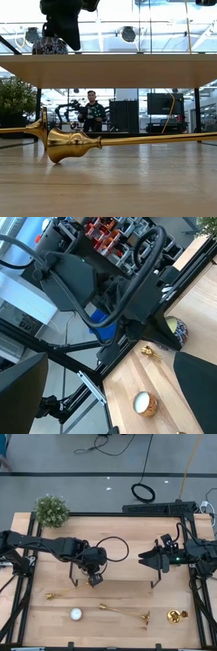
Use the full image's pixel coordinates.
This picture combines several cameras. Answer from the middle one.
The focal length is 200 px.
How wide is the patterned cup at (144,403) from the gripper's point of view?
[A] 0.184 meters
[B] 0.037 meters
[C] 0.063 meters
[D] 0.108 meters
[C] 0.063 meters
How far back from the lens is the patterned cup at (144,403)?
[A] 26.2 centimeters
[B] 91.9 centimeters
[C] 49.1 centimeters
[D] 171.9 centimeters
[C] 49.1 centimeters
